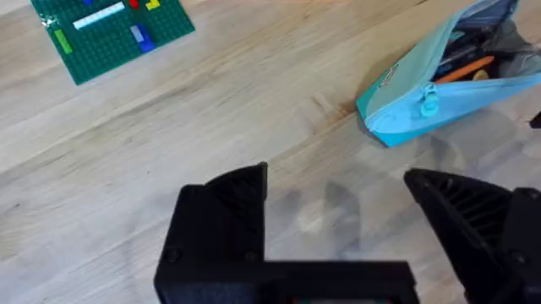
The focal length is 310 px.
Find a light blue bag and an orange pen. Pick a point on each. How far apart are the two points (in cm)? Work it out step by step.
Light blue bag: pixel (407, 105), depth ~ 33.7 cm
Orange pen: pixel (478, 64), depth ~ 39.1 cm
Gap in the image plane ~ 13.0 cm
Depth gap = 39.1 - 33.7 = 5.4 cm
Straight-line distance = sqrt(gap in the image plane**2 + depth gap**2) = sqrt(13.0**2 + 5.4**2) = 14.1 cm
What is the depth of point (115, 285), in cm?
33.6
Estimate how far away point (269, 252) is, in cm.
35.9
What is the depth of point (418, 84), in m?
0.32
